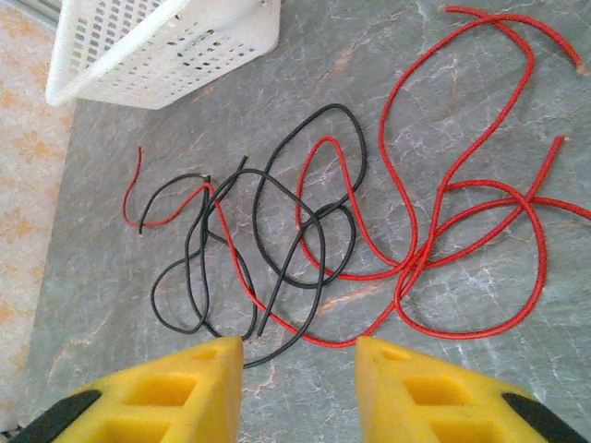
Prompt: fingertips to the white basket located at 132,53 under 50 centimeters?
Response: yes

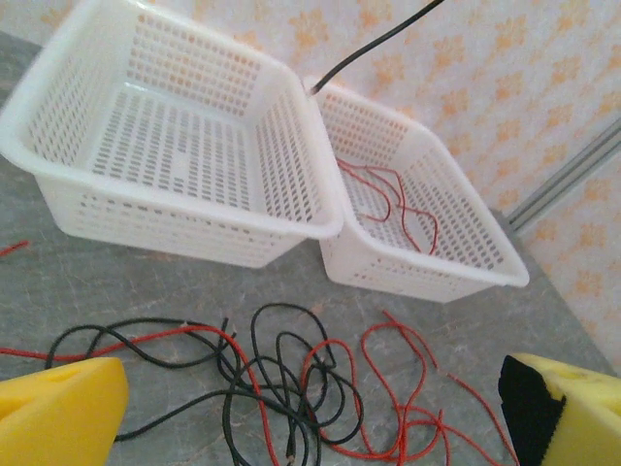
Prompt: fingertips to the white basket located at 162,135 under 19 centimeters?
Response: no

